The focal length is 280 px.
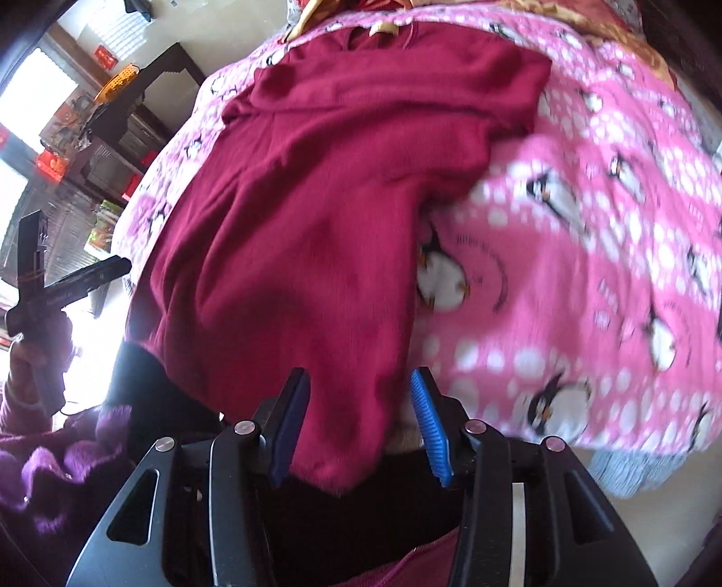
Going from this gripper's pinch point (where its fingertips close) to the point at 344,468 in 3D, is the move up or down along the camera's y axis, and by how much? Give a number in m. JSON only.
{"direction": "down", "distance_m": 0.050}

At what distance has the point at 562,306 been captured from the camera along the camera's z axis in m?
0.130

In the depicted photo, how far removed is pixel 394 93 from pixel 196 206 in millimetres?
245

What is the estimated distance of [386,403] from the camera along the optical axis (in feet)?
0.415

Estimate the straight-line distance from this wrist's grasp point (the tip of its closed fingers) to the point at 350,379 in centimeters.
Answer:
1.3

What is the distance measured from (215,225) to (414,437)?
0.784 ft

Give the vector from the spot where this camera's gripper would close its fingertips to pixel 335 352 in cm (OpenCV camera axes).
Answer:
(-1.5, -1.0, 1.8)

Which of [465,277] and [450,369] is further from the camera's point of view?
[465,277]

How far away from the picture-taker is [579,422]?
0.112m

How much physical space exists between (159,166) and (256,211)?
1.095ft

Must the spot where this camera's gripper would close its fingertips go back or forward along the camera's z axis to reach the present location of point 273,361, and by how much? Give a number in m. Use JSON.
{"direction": "forward", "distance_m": 0.045}

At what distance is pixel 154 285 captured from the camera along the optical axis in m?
0.257

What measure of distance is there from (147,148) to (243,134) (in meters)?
2.407

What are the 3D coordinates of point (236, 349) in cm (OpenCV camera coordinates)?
(-9.2, 3.3, 18.6)

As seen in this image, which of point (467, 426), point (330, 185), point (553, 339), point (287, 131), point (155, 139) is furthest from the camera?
point (155, 139)

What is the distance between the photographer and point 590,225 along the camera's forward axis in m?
0.144

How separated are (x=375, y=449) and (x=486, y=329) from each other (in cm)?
8.5

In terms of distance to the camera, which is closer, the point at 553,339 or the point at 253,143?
the point at 553,339

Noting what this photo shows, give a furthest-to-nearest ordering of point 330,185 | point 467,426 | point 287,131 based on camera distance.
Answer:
point 287,131
point 330,185
point 467,426

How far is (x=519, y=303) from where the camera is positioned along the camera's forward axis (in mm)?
137

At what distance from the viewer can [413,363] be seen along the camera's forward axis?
0.142 m

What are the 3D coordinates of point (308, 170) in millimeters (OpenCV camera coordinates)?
(-47, -117, 221)

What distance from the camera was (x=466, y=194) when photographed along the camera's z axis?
0.173m

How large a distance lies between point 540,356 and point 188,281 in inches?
10.85

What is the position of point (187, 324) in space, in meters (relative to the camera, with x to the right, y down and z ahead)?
(-0.151, 0.018, 0.204)

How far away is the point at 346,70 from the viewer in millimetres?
252

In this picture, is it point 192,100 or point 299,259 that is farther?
point 192,100
